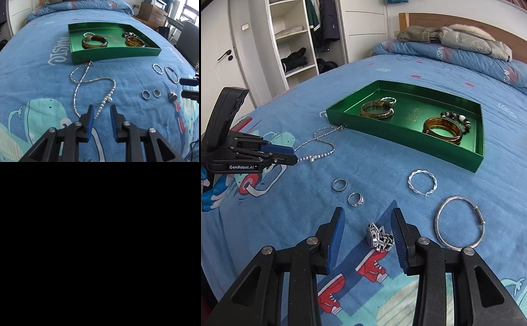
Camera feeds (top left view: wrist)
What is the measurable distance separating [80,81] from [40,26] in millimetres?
562

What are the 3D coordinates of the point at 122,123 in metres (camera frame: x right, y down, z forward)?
(0.023, 0.042, 0.077)

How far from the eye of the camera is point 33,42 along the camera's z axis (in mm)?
256

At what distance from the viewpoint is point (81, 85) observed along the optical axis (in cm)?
16.0

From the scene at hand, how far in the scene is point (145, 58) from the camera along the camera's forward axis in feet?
0.767

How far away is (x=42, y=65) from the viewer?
0.180m

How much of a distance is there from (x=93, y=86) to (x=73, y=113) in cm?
6.3

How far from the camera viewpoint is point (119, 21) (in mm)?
508

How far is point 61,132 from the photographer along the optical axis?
0.067 m

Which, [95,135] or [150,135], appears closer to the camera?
[150,135]

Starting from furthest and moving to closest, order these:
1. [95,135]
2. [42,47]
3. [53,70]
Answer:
1. [42,47]
2. [53,70]
3. [95,135]

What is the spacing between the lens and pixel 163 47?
34.2cm

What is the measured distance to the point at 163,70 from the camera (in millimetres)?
215

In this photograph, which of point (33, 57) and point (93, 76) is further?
point (33, 57)

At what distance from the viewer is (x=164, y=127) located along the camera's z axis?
122mm

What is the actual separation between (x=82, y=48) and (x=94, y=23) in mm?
181

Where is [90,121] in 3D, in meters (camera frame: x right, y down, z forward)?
(-0.010, 0.043, 0.085)

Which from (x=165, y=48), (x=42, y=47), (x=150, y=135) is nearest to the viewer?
(x=150, y=135)

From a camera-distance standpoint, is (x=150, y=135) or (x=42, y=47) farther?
(x=42, y=47)

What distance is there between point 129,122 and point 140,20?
1.779 m

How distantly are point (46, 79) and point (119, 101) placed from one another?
15.2cm

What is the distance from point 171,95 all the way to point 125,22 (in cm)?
60.1

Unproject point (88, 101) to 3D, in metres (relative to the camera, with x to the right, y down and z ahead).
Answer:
(-0.019, 0.035, 0.145)
